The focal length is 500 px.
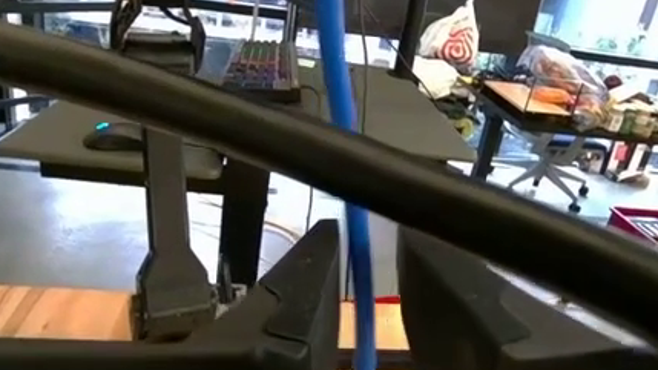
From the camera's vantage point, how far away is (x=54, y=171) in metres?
0.769

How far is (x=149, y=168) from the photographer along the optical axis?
0.490 metres

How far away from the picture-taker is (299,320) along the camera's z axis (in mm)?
64

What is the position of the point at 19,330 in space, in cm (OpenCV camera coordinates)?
(-38.7, 18.2, 62.0)

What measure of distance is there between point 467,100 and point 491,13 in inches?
26.97

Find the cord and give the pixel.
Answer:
[333, 60]

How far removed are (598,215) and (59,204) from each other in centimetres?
297.1

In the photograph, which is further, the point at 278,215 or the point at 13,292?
the point at 278,215

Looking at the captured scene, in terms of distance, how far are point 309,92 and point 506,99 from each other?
1.365 m

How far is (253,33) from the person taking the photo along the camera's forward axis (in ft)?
9.231

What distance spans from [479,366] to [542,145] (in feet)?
10.662

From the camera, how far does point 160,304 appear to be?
500 millimetres

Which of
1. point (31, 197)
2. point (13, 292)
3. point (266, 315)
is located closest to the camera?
point (266, 315)

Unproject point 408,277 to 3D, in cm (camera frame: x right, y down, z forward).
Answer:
(1.5, 1.7, 9.5)

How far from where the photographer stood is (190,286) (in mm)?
514

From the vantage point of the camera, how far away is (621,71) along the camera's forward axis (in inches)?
136.14

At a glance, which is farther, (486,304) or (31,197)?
(31,197)

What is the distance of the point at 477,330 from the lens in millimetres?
65
